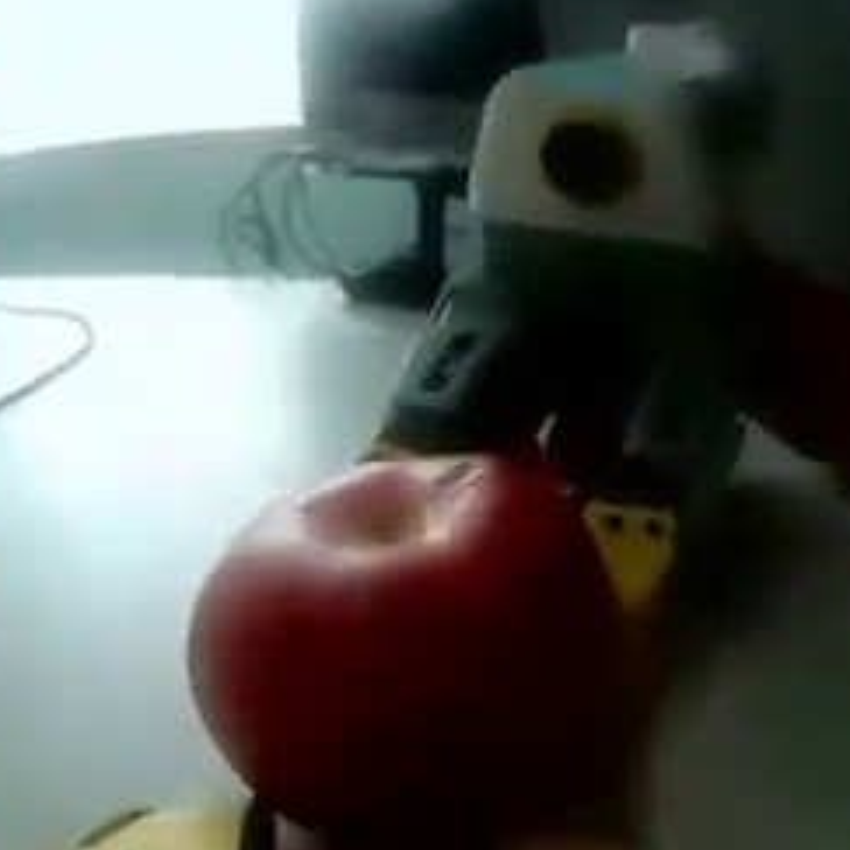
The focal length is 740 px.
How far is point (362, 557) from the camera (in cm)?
10.5
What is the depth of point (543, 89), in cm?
16.9
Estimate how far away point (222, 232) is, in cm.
128.9
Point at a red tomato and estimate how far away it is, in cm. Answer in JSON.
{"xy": [407, 631], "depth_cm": 9.6}
